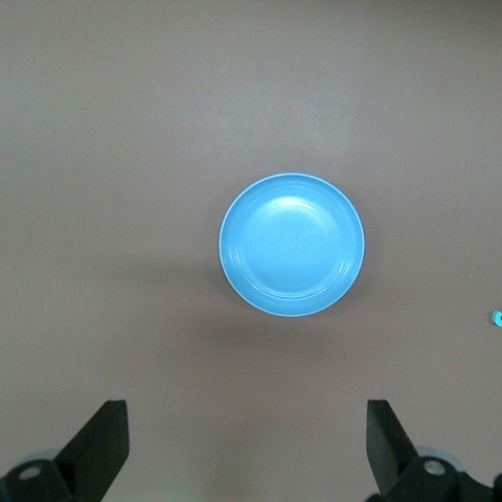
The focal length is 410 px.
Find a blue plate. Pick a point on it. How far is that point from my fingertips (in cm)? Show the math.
Where the fingertips would meet: pixel (248, 408), depth ≈ 16.4 cm
Blue plate: pixel (292, 244), depth ≈ 56.9 cm
Forward = object depth − fingertip depth = 56.9 − 16.4 = 40.5 cm
Right of the fingertips ≈ 3.6 cm
Down from the fingertips ≈ -7.8 cm
Straight-line distance = √(forward² + right² + down²) = √(40.5² + 3.6² + (-7.8)²) = 41.4 cm
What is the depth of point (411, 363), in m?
0.605
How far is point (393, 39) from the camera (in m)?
0.531
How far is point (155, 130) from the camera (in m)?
0.551
